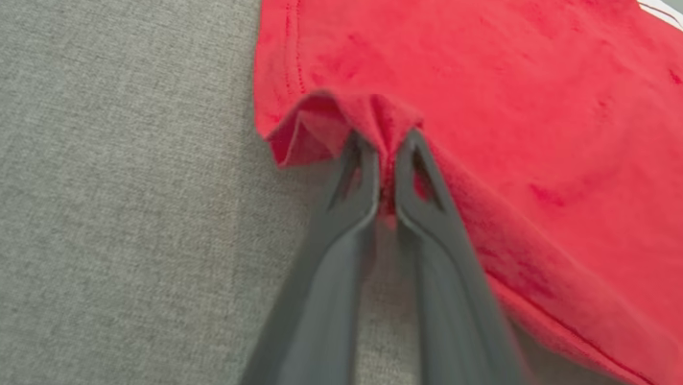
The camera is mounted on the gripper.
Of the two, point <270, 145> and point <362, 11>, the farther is point <362, 11>.
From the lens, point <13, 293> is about 128 millimetres away.
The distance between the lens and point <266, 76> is 177 millimetres.
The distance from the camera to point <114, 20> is 172 millimetres.
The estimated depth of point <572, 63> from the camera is 249 millimetres.
